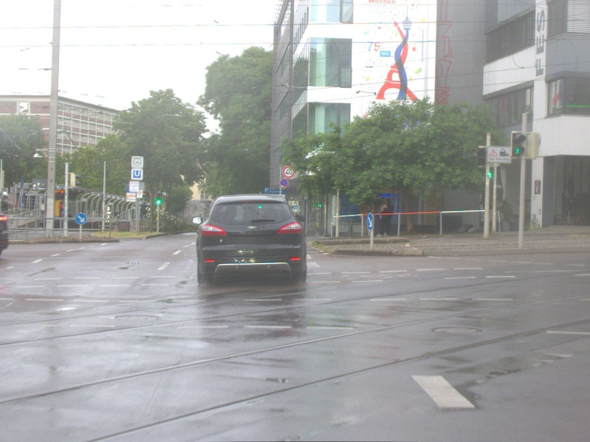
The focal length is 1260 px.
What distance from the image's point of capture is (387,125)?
53.4 meters

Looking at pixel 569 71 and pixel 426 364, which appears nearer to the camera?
pixel 426 364

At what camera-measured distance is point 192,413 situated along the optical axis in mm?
8833

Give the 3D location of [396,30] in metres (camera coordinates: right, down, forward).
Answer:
(4.89, -9.12, 60.73)

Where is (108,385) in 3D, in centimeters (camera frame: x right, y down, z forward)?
(-148, 130, 1005)

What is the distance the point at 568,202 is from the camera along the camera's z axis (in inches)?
2327

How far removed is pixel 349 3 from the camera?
60.6 meters

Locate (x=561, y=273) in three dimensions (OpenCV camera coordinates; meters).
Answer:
(4.58, 0.91, 21.69)

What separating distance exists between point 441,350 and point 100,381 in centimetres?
371

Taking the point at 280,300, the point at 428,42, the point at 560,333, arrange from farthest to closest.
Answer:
the point at 428,42 > the point at 280,300 > the point at 560,333

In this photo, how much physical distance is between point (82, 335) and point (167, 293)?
533 centimetres

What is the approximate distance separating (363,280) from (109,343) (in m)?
8.90

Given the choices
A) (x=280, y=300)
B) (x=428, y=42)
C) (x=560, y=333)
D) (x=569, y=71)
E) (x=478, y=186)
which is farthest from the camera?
(x=428, y=42)

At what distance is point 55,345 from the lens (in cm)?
1258

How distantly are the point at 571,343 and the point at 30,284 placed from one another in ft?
34.7

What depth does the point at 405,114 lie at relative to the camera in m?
58.1

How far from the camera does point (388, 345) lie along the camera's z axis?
12.7m

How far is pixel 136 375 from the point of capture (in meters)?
10.6

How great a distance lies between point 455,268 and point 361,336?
33.6ft

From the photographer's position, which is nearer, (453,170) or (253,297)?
(253,297)

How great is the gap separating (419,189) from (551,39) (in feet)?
29.7

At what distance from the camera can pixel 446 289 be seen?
62.9 feet

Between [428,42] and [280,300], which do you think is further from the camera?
[428,42]
